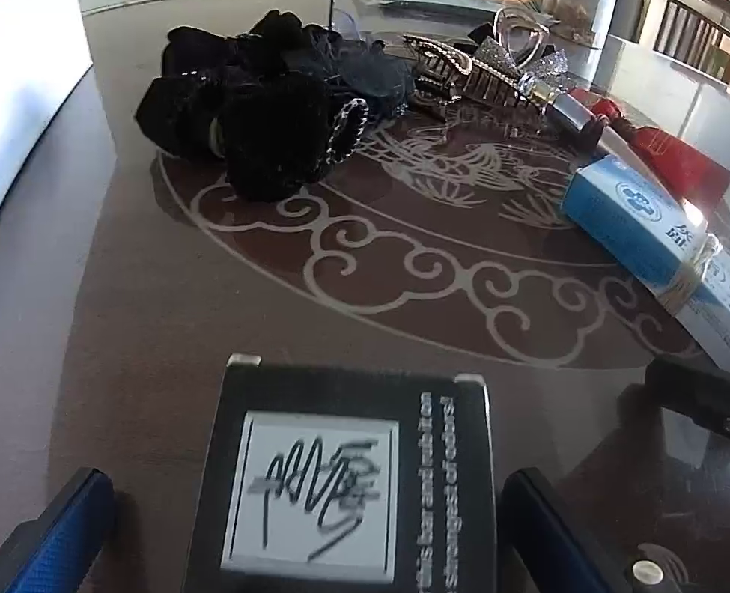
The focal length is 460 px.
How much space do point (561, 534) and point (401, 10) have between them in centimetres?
49.2

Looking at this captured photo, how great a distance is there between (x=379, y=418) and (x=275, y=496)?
0.03 m

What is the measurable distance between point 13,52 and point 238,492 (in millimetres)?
264

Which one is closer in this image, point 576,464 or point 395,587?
point 395,587

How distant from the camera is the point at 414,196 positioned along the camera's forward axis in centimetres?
19.8

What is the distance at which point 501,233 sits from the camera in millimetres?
188

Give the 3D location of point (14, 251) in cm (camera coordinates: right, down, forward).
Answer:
(-15.2, -2.4, 16.0)

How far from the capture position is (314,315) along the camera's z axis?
151 millimetres

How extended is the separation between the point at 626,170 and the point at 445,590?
20.2 cm

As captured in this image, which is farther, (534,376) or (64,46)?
(64,46)

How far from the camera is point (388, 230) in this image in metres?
0.18

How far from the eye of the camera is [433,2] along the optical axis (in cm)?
42.6

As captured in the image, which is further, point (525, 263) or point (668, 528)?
point (525, 263)

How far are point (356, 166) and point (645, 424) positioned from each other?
0.16 meters

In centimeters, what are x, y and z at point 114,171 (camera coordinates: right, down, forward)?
(-12.1, -6.5, 19.9)

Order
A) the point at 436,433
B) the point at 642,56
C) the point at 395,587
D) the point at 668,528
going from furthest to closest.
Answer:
the point at 642,56
the point at 668,528
the point at 436,433
the point at 395,587

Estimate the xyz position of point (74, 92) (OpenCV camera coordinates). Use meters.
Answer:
(-0.207, -0.159, 0.269)

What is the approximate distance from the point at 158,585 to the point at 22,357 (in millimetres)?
95

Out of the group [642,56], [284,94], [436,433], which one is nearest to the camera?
[436,433]

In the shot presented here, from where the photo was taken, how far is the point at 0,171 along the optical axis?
176 millimetres

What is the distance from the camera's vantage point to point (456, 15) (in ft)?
1.42

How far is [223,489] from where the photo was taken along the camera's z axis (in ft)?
0.25

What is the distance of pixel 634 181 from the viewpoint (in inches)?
7.38
